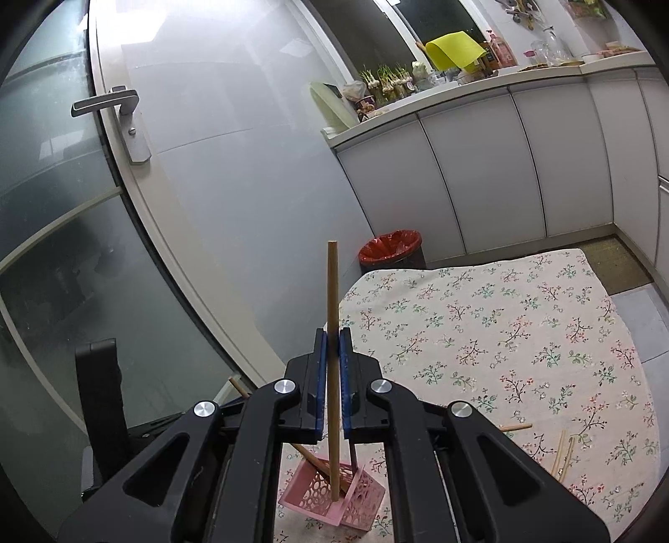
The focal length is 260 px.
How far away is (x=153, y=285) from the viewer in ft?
1.01

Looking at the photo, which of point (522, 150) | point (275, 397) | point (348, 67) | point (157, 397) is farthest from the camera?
point (348, 67)

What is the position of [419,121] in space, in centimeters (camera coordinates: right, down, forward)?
(32.2, -57.6, 81.8)

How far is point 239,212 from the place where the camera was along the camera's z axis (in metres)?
0.60

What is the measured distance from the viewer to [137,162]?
277 millimetres

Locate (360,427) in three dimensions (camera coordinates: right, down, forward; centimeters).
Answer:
(0.7, 4.5, 6.5)

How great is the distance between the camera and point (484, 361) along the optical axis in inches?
13.29

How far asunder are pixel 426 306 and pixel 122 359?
0.56m

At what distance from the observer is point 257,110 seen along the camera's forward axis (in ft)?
2.27

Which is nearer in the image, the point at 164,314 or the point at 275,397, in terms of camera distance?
the point at 275,397

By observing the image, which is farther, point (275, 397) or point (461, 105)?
point (461, 105)

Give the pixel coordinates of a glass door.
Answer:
(84, 209)

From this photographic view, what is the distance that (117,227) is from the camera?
26.6 centimetres

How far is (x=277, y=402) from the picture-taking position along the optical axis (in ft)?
0.23

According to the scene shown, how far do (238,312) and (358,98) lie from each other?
4.764 ft

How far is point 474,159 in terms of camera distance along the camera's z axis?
31.69 inches

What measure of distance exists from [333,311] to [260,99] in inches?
34.92

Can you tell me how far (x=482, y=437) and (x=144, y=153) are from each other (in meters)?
0.47
